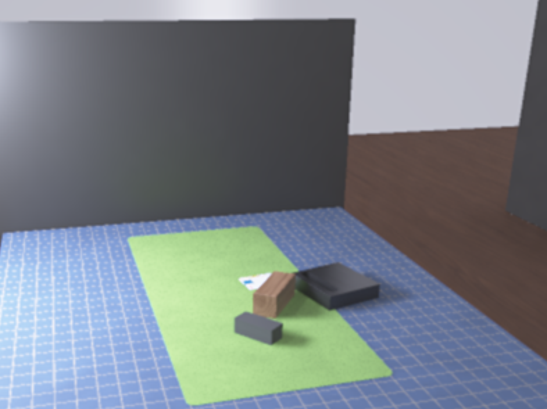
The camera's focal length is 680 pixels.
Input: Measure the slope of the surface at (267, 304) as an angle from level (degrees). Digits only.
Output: 90
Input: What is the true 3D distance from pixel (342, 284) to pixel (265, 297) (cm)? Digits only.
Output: 16
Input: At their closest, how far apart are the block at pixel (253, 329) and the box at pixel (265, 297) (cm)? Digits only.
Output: 4
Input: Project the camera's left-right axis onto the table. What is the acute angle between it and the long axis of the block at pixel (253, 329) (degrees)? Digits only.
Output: 34
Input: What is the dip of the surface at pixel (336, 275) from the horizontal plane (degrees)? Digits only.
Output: 0
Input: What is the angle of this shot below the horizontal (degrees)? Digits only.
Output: 17
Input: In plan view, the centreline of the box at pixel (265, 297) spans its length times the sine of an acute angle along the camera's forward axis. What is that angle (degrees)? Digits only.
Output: 71
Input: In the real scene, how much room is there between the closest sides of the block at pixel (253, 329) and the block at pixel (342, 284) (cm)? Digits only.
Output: 13
